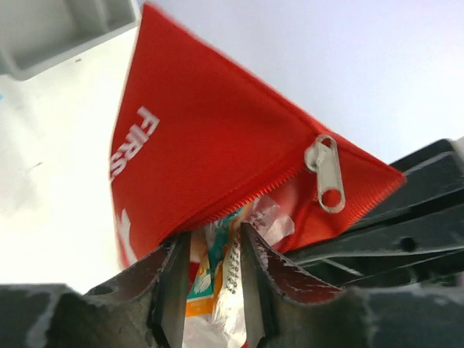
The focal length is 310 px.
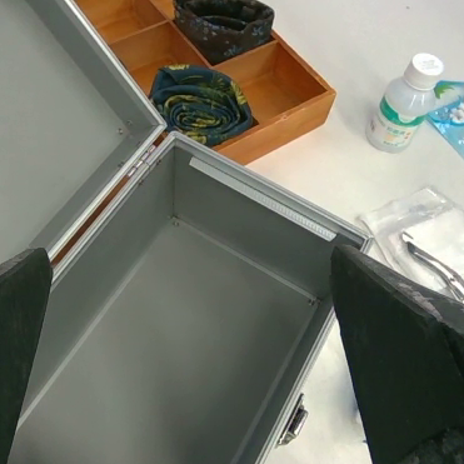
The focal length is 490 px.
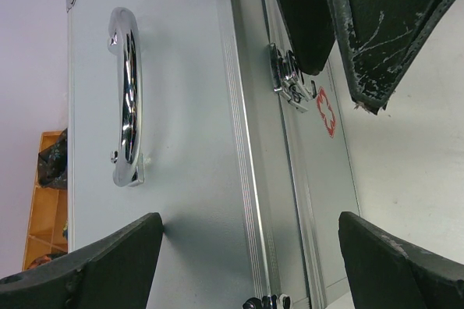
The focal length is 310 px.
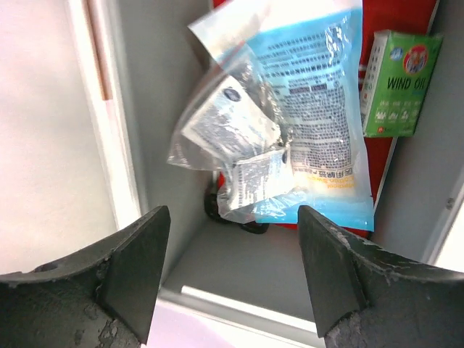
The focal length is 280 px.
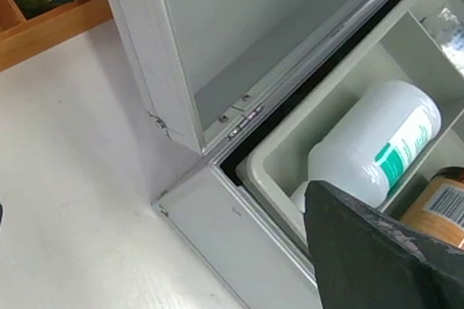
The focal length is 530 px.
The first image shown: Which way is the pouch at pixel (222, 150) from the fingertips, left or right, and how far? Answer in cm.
0.4 cm to the right.
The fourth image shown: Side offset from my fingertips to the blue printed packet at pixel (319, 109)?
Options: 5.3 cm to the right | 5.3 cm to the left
5.3 cm to the right
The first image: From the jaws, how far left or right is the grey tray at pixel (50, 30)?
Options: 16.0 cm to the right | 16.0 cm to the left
16.0 cm to the left
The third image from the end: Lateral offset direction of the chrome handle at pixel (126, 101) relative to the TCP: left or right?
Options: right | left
left
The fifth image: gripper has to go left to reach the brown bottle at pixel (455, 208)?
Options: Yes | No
No
